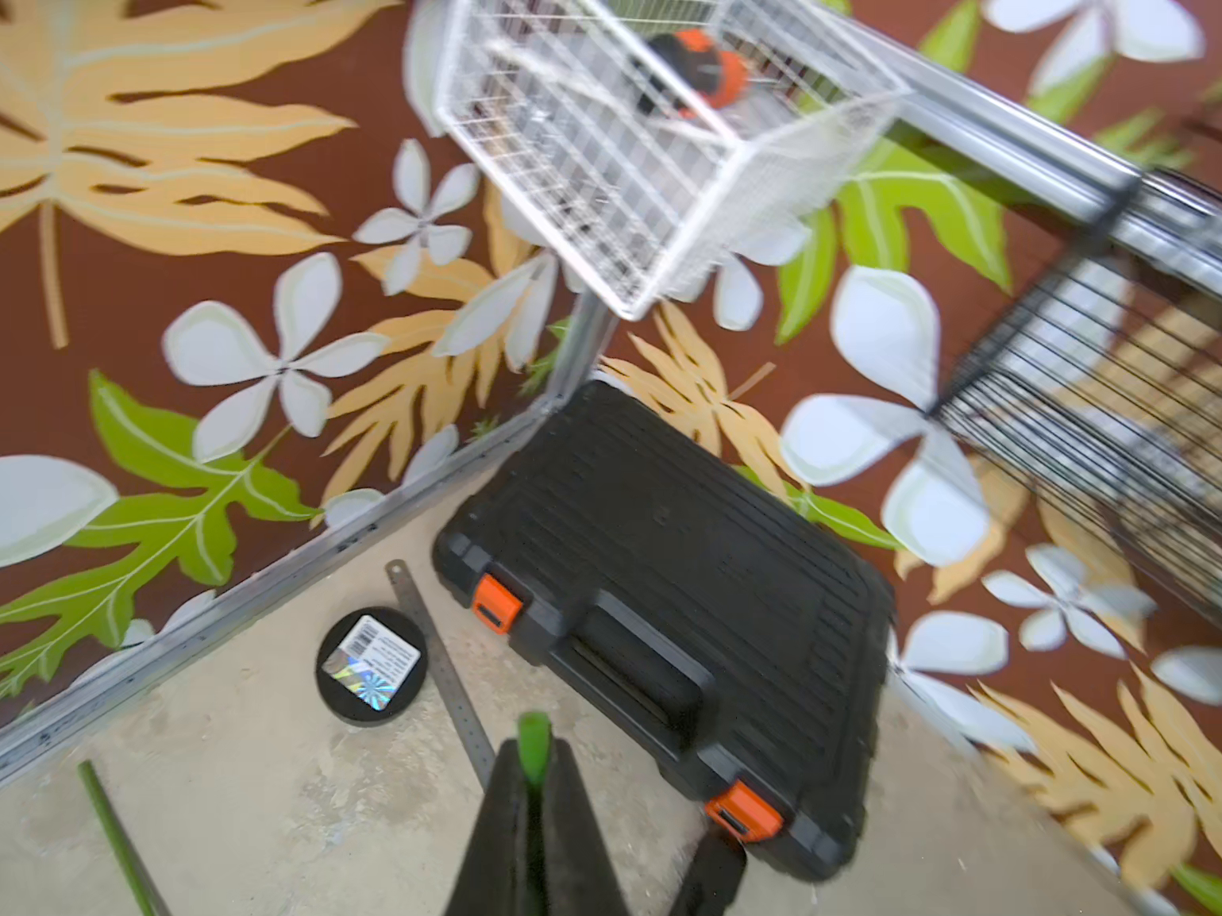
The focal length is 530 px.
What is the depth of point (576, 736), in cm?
42.7
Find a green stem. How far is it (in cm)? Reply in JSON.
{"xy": [86, 768], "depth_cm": 33.7}
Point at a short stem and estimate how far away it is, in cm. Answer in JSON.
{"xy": [44, 209], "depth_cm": 20.2}
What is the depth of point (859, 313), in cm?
45.4
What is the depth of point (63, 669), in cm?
37.3
